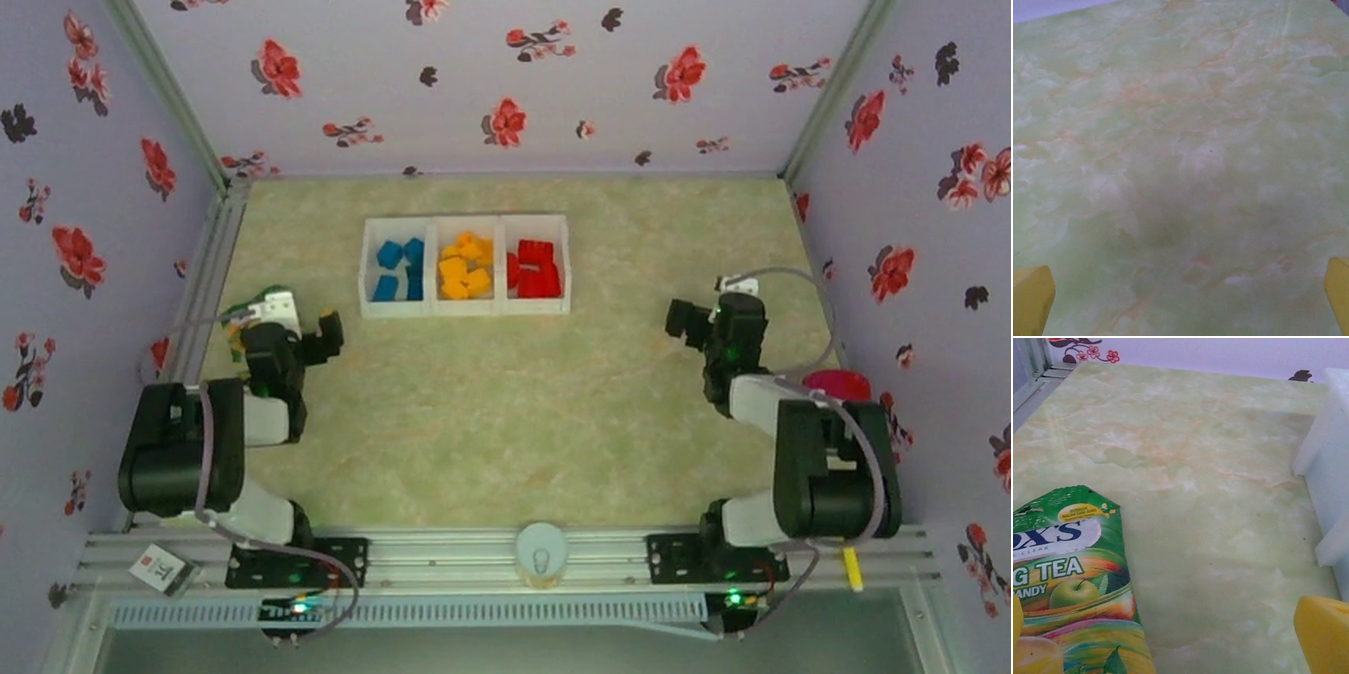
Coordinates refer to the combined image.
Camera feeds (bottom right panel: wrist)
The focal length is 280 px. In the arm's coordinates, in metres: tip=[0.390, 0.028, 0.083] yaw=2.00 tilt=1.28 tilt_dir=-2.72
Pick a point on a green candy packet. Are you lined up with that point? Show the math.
Green candy packet: at (1035, 569)
Spot straight below the gripper: (1153, 653)
Error right in the picture ≈ -0.065 m
Error up in the picture ≈ 0.032 m
Picture right, in the arm's axes = (cos(yaw), sin(yaw)) = (cos(2.00), sin(2.00)) = (-0.416, 0.909)
Picture up, in the arm's axes = (-sin(yaw), cos(yaw)) = (-0.909, -0.416)
Move = error right × picture right + error up × picture up = -0.065 × (-0.416, 0.909) + 0.032 × (-0.909, -0.416) = (-0.002, -0.072) m
New position = tip + move = (0.390, 0.028) + (-0.002, -0.072) = (0.388, -0.044) m
Distance to move = √((-0.002)² + (-0.072)²) = 0.072 m
Lined up (within 0.02 m)? 0.072 ≥ 0.02, so no
